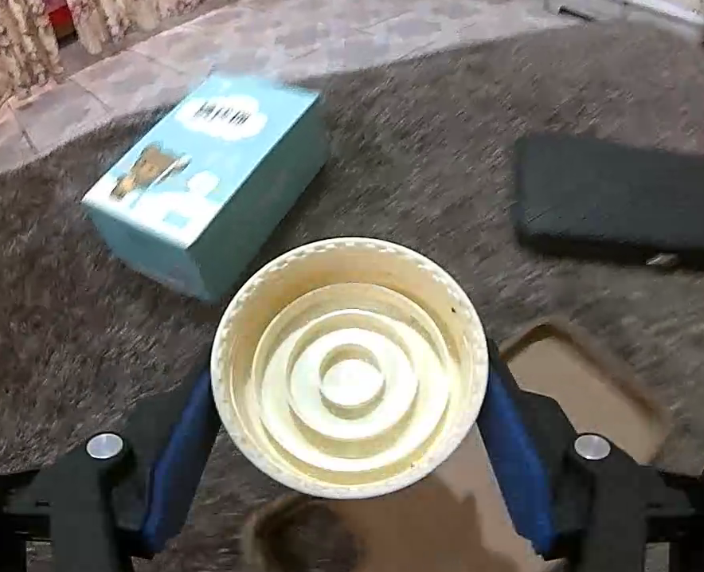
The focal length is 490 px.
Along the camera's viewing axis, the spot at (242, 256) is 223 millimetres out.
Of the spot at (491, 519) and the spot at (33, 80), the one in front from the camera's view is the spot at (491, 519).
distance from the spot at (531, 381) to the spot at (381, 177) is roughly 137 millimetres
